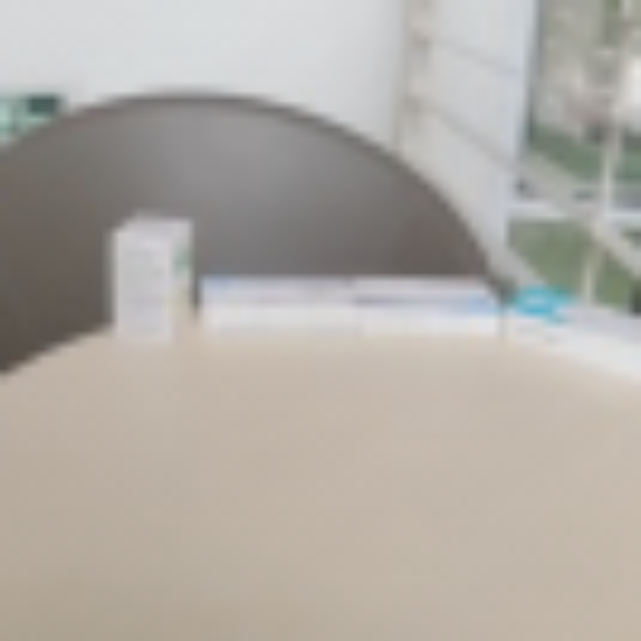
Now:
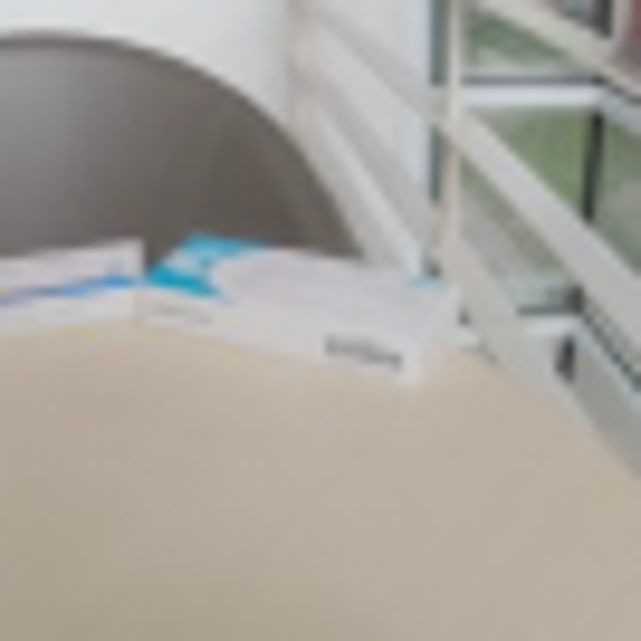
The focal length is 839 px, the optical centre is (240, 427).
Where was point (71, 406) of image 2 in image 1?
[490, 383]
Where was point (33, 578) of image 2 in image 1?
[531, 477]
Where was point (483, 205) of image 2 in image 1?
hidden
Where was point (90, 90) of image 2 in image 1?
[301, 158]
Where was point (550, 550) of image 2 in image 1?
out of view
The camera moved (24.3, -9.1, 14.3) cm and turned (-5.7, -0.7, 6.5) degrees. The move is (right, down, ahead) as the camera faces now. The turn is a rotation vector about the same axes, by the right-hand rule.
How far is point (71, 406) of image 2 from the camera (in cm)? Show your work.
Same point in image 1: (490, 383)
Lens distortion: too large to triangulate
Depth ≈ 38.5 cm
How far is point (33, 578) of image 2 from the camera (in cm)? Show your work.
Same point in image 1: (531, 477)
Lens distortion: too large to triangulate
Depth ≈ 30.1 cm
